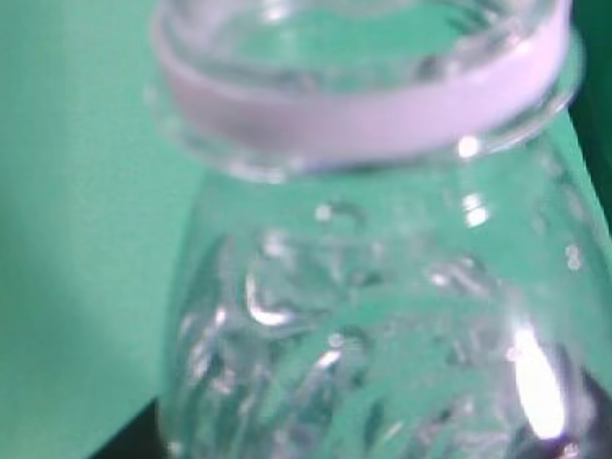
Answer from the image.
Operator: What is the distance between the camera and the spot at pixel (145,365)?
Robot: around 21.9 cm
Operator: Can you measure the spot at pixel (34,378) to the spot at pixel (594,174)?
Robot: around 31.2 cm
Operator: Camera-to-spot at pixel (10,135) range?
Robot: around 21.8 cm
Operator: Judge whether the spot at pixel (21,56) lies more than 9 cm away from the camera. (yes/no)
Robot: yes
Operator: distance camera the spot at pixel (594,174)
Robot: around 41.6 cm
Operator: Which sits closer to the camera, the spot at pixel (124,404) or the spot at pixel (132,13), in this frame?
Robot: the spot at pixel (124,404)
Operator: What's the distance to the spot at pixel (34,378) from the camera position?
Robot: around 20.1 cm
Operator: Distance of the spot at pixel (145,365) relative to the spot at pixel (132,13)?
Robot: around 11.1 cm
